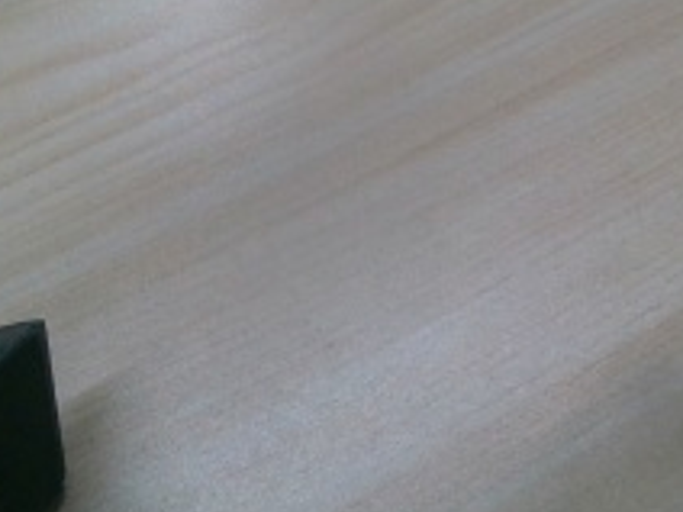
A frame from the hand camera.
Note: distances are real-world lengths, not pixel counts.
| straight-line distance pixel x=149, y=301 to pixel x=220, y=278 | 1.2 cm. |
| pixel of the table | x=317, y=156 |
